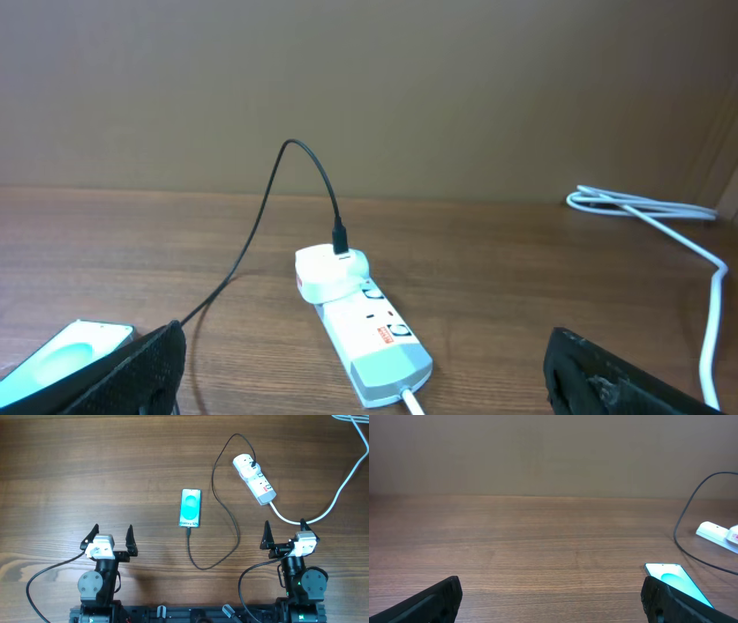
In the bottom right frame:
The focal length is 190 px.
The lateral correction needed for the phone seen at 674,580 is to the right.
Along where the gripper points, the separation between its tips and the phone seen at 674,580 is 6.8 inches.
